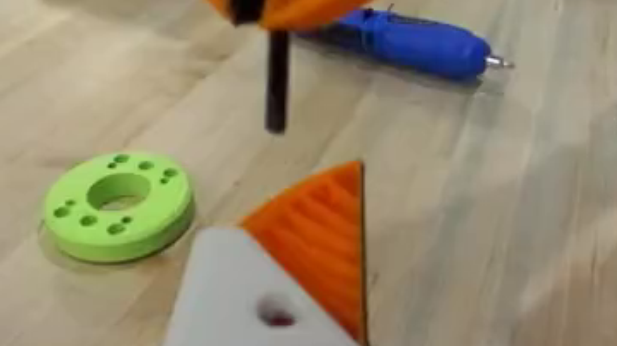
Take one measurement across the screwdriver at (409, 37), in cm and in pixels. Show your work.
Actual span ≈ 4.2 cm
Edge pixels: (402, 65), (414, 19)
Span in pixels = sqrt((414 - 402)^2 + (65 - 19)^2) = 48 px
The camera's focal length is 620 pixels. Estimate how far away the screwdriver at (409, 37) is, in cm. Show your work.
Distance = focal length * actual span / span in pixels = 620 * 4.2 / 48 = 54.2 cm
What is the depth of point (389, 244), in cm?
39.9
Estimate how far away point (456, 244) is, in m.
0.402
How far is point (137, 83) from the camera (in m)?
0.538
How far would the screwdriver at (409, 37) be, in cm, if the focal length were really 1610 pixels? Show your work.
Distance = focal length * actual span / span in pixels = 1610 * 4.2 / 48 = 140.9 cm
